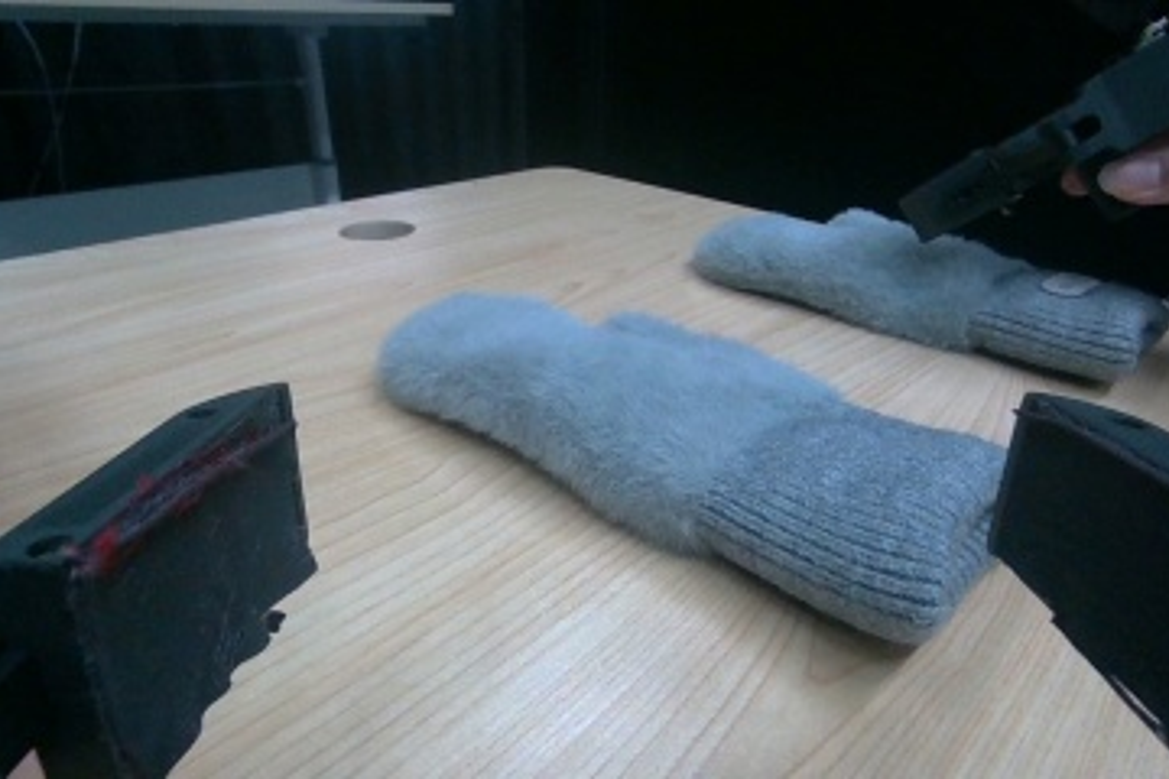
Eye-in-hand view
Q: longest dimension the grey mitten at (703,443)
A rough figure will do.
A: I'd put the grey mitten at (703,443) at 203 mm.
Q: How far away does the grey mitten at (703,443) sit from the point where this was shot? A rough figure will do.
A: Approximately 195 mm.
